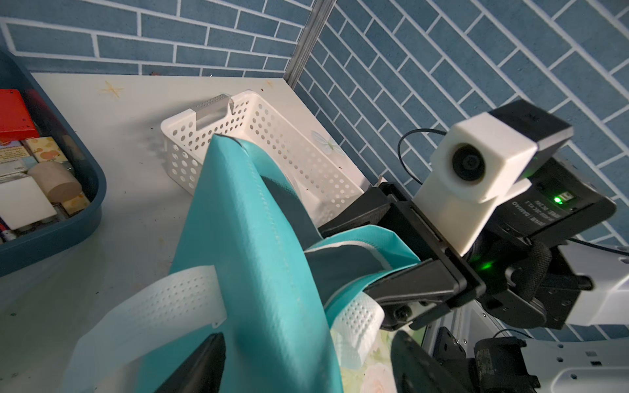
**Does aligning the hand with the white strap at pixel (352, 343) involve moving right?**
Yes

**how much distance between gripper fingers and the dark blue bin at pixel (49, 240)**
~25.9 centimeters

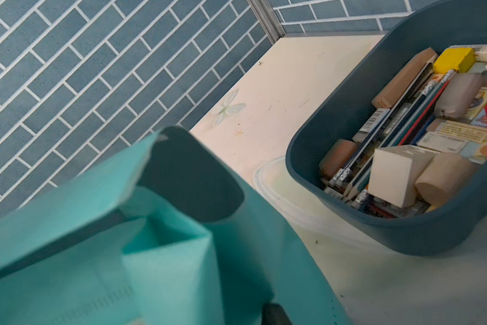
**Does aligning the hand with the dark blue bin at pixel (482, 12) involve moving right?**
Yes

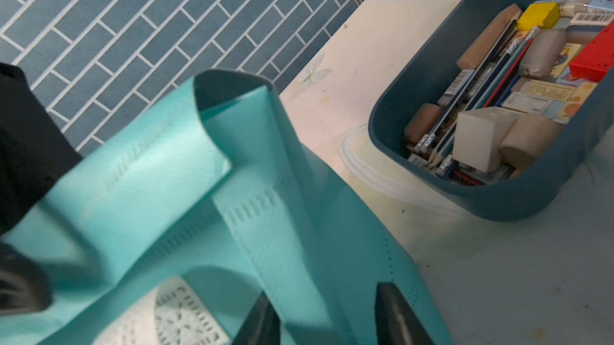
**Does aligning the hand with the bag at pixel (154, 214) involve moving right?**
No

